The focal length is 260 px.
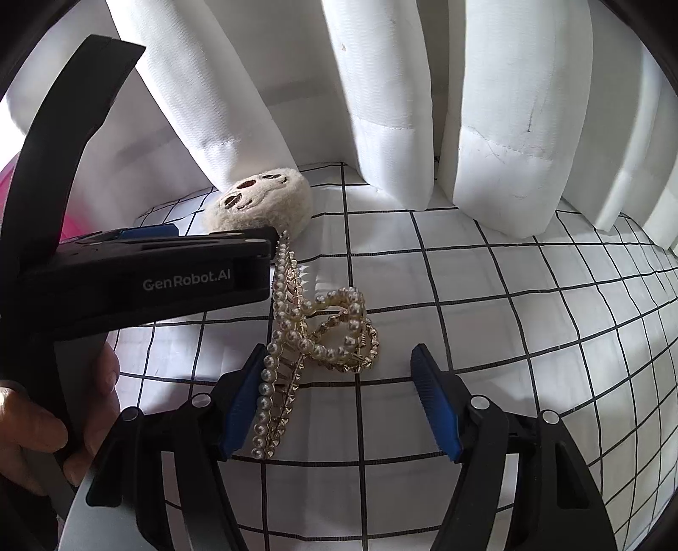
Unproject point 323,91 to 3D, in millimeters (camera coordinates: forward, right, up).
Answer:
(169, -13, 163)

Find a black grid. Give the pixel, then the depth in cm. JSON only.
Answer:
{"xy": [509, 339], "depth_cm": 12.1}

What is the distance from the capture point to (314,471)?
3.89 inches

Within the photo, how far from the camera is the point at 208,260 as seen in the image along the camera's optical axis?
0.243ft

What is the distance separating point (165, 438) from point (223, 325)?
9.1 centimetres

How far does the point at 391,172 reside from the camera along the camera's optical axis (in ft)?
0.522

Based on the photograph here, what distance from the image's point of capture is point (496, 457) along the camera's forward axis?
5.0 centimetres

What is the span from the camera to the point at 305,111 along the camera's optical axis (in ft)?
0.609

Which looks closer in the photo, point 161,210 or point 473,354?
point 473,354

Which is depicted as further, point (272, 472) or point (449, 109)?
point (449, 109)

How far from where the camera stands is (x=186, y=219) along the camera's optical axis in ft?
0.703

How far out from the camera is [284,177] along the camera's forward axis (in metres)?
0.157

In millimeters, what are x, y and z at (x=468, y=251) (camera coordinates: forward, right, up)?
(155, 85, 25)

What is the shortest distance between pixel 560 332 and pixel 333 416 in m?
0.143

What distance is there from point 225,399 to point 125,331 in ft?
0.490

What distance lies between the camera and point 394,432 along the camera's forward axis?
106 mm

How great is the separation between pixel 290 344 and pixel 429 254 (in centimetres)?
10.2

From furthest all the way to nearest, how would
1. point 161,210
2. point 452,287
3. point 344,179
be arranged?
1. point 161,210
2. point 344,179
3. point 452,287
